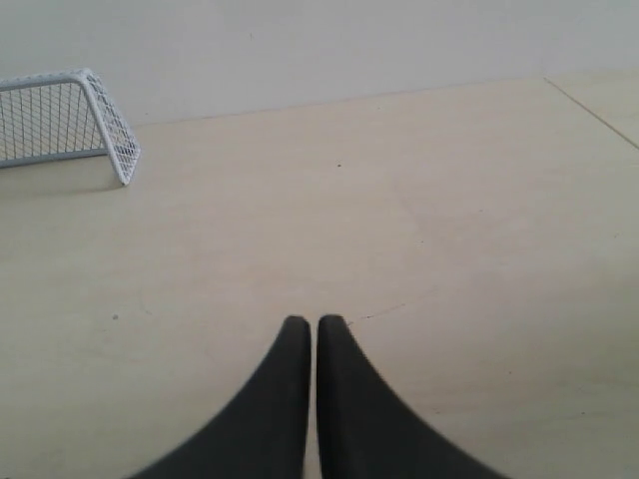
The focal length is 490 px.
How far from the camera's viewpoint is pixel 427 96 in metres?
0.664

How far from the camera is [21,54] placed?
0.598 metres

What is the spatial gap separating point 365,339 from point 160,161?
36.6 centimetres

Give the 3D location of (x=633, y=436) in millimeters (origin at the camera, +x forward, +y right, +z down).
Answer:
(261, 166, 114)

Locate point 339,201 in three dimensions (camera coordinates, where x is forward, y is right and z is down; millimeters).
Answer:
(474, 21, -18)

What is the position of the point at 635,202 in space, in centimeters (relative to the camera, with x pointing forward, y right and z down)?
(42.7, 27.3, -1.5)

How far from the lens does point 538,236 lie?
402mm

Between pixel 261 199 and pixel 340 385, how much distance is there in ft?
1.360

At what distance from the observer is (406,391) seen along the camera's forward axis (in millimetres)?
295

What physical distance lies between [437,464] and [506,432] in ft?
0.789

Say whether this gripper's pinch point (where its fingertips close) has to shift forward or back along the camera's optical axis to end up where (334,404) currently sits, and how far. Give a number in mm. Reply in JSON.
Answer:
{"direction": "back", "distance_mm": 41}

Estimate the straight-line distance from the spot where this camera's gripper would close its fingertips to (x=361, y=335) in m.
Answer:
0.220

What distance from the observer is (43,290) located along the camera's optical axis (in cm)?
40.6

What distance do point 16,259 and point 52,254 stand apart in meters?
0.031

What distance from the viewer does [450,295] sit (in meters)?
0.357

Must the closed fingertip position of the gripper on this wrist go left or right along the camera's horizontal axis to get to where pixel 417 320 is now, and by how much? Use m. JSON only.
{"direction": "right", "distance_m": 0.069}

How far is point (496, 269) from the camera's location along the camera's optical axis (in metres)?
0.374

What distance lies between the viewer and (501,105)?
61.7 cm

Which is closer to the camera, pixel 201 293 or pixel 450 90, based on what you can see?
pixel 201 293

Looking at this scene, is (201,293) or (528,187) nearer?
(201,293)

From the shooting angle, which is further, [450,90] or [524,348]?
[450,90]

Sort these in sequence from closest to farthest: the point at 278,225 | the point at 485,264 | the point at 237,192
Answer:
1. the point at 485,264
2. the point at 278,225
3. the point at 237,192

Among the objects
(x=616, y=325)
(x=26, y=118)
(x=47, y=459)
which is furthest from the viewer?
(x=26, y=118)

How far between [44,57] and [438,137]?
48.2cm

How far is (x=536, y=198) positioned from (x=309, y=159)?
237mm

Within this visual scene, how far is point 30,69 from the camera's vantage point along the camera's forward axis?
2.003ft

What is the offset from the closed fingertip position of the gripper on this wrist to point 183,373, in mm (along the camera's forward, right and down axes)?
(202, -87, 68)
